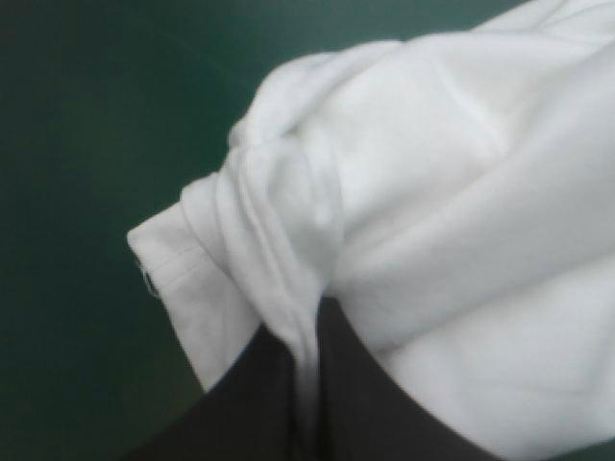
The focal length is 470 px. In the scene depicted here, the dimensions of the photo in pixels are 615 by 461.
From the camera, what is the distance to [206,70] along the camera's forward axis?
16.7 centimetres

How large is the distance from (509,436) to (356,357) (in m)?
0.06

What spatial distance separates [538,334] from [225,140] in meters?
0.11

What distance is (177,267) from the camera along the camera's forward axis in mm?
143

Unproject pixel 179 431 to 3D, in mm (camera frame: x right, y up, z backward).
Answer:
(-17, -30, -64)

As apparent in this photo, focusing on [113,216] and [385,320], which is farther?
[113,216]

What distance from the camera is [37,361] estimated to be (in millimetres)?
167

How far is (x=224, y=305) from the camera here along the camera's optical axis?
0.453 ft

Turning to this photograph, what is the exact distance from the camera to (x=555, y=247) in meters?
0.12

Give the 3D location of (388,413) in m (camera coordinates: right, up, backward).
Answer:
(0.012, -0.030, -0.070)

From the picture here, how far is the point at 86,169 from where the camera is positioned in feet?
0.56

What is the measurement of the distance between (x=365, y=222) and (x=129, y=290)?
0.09 metres

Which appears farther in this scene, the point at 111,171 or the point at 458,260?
the point at 111,171

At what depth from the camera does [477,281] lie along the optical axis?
12.0 centimetres

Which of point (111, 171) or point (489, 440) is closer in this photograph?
point (489, 440)

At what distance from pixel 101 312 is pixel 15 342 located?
0.04 metres

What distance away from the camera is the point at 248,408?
2.80 inches
